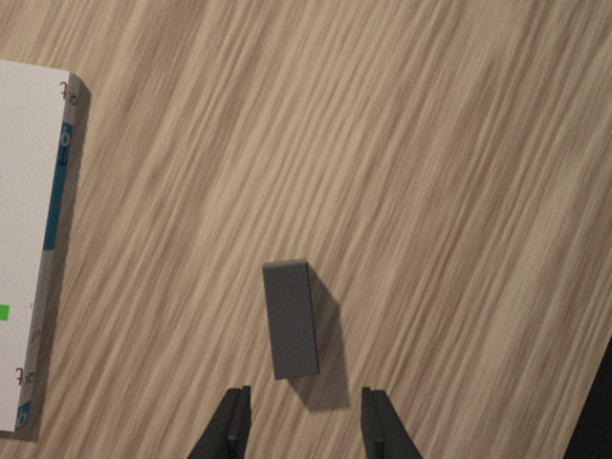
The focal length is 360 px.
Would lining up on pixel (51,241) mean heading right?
No
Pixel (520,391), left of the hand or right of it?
Right
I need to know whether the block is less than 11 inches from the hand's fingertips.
Yes
